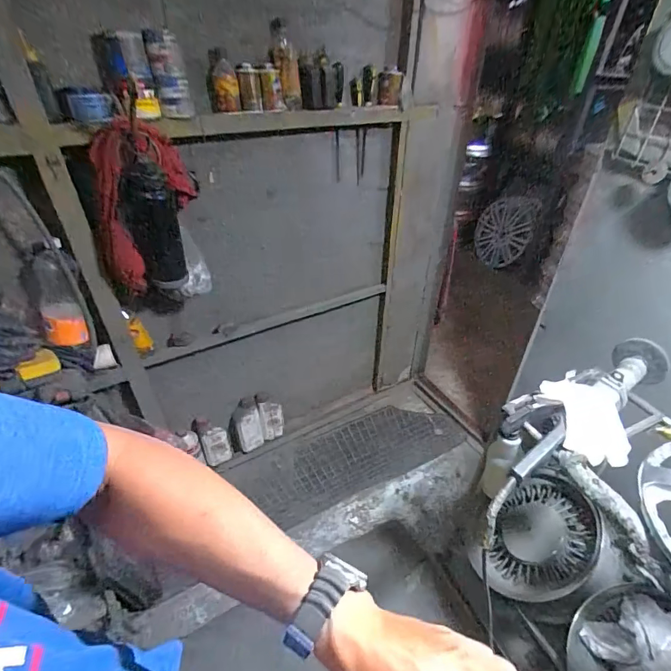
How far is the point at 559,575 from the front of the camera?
0.943 m

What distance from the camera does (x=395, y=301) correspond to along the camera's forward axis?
1.739 meters

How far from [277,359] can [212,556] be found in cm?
116.0

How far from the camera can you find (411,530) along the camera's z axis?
4.465 ft

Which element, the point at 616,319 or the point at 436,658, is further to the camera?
the point at 616,319

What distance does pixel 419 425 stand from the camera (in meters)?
1.737

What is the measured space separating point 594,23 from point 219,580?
2.700 m

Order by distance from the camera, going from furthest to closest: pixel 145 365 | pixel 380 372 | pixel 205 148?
pixel 380 372 → pixel 145 365 → pixel 205 148

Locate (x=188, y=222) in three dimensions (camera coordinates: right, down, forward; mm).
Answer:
(-357, -267, 1094)

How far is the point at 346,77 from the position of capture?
4.537 ft

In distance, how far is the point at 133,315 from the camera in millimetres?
1156

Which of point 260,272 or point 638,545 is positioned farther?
point 260,272

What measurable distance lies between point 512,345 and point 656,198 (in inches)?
45.91

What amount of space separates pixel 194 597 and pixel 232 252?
1030mm

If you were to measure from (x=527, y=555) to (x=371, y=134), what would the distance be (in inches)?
51.57

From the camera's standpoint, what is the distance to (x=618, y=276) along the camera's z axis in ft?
3.505

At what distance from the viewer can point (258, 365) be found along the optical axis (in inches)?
56.31

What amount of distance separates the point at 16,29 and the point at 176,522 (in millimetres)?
957

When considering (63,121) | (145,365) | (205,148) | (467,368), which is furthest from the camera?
(467,368)

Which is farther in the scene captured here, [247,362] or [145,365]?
[247,362]

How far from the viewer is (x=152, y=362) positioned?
1.241 meters

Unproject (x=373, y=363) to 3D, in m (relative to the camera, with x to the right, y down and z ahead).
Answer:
(0.174, 0.136, 1.800)

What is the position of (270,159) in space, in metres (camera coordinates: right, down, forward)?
(-0.170, -0.466, 1.202)
